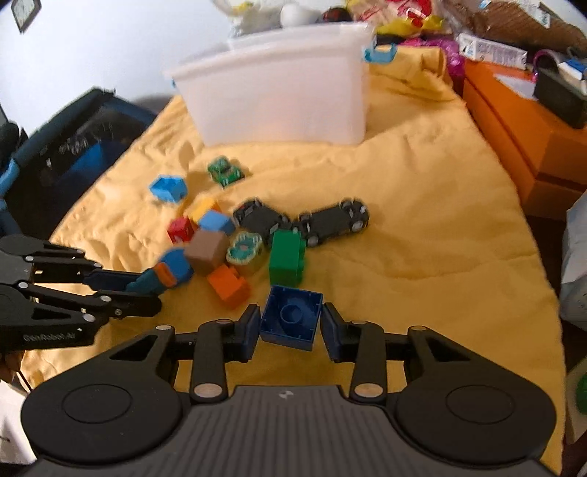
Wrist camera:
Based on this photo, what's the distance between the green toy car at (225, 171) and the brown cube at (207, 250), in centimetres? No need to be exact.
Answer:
13
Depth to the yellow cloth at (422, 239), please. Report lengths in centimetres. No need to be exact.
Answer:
20
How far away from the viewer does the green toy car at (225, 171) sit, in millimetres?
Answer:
312
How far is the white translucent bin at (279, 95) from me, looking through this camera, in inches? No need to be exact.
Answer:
11
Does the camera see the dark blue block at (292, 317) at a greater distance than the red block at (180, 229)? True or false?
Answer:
False
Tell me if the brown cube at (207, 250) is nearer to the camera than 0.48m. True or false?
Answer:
True
